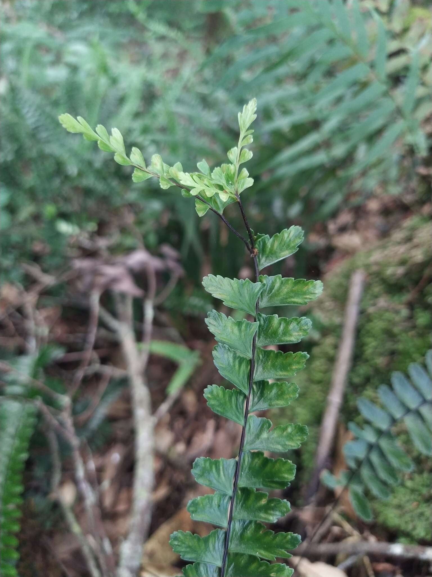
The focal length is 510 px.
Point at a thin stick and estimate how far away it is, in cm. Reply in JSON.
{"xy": [339, 380], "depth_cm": 47.4}
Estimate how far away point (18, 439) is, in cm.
48.7
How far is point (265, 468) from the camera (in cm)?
27.5
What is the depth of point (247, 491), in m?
0.28
